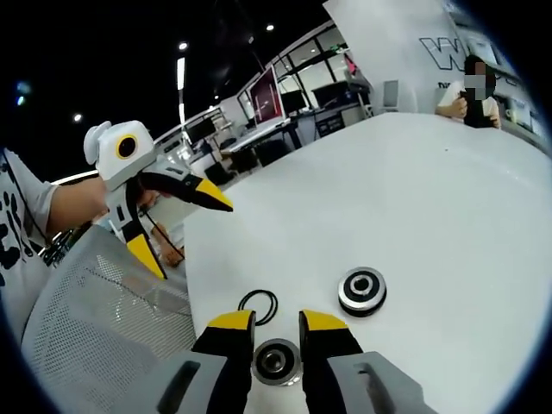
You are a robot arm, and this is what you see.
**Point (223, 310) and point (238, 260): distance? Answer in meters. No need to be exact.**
Approx. 0.08 m

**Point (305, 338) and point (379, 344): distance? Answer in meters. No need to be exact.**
Approx. 0.08 m

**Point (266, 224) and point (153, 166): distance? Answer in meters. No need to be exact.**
Approx. 0.19 m

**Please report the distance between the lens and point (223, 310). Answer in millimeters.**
Approx. 186 mm

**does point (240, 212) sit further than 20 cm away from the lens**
Yep

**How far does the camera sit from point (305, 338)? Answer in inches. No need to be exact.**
Approx. 3 in

